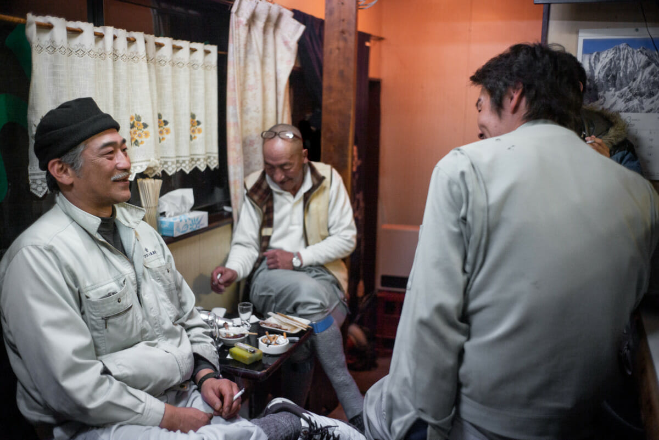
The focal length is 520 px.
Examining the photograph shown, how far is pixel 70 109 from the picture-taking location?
5.28 ft

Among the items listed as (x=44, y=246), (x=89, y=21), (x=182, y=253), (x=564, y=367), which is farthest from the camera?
(x=182, y=253)

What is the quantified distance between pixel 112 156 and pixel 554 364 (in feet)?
4.70

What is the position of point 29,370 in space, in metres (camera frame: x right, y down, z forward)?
(-0.83, 0.42, 1.43)

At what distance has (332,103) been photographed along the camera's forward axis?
3.16 m

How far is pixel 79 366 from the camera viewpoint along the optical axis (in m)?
1.44

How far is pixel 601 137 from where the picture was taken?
225 cm

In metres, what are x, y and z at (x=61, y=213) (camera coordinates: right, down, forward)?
(-0.83, -0.02, 1.61)

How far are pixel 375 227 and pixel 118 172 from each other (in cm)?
311

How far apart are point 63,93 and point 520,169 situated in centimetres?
153

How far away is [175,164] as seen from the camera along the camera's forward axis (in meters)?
2.44

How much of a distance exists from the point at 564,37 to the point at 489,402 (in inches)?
75.6

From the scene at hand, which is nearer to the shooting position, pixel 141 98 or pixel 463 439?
pixel 463 439

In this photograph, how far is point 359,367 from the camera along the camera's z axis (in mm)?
3664

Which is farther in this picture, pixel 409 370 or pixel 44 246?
pixel 44 246

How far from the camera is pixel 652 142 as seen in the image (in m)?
2.32

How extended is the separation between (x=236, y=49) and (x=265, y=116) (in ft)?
1.55

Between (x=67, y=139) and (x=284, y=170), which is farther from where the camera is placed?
(x=284, y=170)

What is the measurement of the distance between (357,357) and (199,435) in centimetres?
223

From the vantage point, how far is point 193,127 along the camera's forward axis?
8.46ft

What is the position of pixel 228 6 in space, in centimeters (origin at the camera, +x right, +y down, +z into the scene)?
(-54, -114, 275)

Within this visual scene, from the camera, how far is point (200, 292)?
2.73m

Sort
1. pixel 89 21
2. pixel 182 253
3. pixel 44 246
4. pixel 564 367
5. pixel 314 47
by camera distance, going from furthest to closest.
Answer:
pixel 314 47 → pixel 182 253 → pixel 89 21 → pixel 44 246 → pixel 564 367
